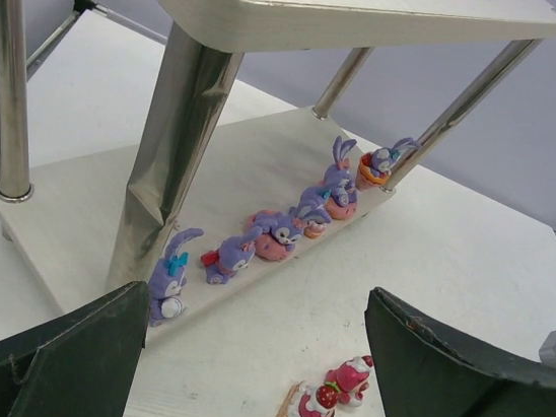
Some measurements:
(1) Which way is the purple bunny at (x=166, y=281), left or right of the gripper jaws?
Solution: The purple bunny at (x=166, y=281)? left.
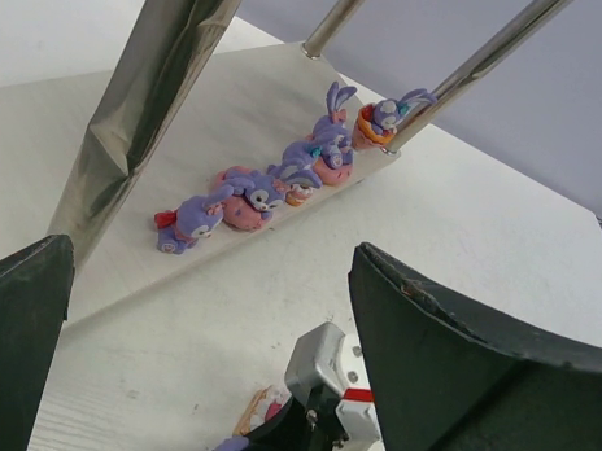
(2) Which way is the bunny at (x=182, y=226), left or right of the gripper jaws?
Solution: The bunny at (x=182, y=226)? left.
